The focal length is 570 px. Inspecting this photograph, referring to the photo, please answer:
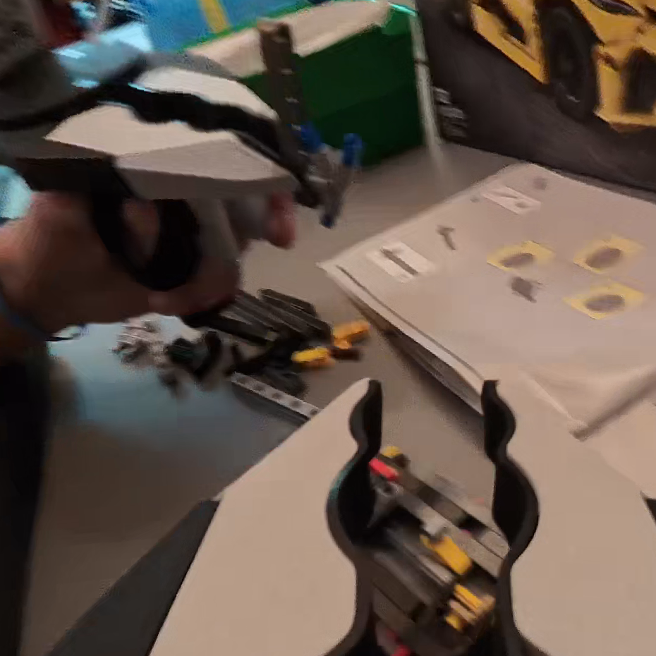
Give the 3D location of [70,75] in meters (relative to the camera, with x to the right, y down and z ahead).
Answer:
(-0.100, -0.098, 0.288)

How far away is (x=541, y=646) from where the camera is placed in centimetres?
6.0

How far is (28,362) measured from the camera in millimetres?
434

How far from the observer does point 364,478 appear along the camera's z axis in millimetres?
105

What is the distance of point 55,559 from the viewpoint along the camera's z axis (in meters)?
0.301

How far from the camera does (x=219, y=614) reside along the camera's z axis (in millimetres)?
72

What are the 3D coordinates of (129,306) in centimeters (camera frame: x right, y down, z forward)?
(-10.4, -0.6, 35.1)

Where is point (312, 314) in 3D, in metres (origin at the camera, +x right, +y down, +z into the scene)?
(-0.006, -0.005, 0.401)

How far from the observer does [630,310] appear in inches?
11.29

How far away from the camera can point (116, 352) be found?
443mm

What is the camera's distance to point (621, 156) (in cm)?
40.1

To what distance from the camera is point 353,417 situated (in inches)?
4.68
